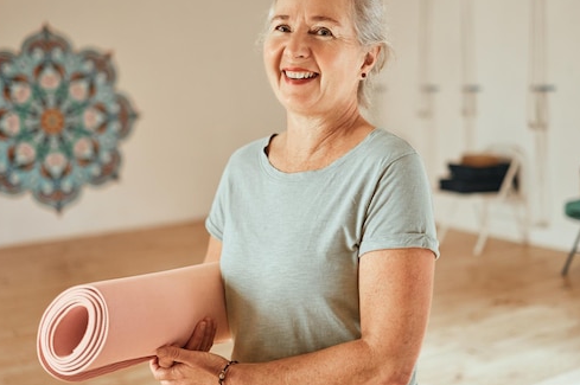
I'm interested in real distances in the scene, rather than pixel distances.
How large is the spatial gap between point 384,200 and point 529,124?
512cm

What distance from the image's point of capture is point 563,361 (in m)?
3.63

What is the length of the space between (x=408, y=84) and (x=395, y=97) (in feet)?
0.75

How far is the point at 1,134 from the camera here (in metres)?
6.59

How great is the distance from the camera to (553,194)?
5826 mm

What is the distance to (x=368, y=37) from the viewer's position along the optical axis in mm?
1221

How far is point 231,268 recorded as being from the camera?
1.27 m

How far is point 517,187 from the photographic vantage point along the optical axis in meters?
6.09

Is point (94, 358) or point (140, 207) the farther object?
point (140, 207)

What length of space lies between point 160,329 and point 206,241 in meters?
5.55

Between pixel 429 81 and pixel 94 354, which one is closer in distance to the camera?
pixel 94 354

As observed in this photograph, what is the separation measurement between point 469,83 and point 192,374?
5.64 meters

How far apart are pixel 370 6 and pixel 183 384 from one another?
667 millimetres

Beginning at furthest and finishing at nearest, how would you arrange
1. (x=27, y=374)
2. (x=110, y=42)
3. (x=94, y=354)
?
(x=110, y=42) → (x=27, y=374) → (x=94, y=354)

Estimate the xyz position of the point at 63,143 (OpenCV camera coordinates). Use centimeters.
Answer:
(-203, -44, 686)

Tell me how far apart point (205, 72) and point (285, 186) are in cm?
645

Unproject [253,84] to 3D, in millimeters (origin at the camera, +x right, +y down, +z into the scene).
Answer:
(-379, -1113, 7849)

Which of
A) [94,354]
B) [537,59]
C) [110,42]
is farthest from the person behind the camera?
[110,42]

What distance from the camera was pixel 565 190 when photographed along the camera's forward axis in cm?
573

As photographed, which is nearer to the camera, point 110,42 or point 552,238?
point 552,238

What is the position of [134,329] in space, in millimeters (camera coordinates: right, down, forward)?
(-233, 206, 1152)

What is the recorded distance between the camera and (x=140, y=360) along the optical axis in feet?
3.97

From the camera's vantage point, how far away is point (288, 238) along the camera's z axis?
3.88 ft
